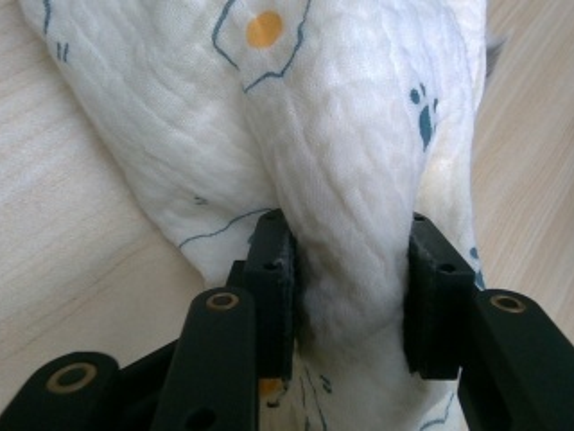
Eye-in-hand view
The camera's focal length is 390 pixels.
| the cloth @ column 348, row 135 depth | 0.079 m |
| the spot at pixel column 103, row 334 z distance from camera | 0.108 m |
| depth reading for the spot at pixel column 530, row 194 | 0.187 m |
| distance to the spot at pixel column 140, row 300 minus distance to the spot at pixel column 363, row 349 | 0.030 m |
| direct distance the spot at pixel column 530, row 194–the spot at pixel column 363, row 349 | 0.152 m |
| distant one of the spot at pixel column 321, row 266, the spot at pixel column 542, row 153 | The spot at pixel column 542, row 153 |
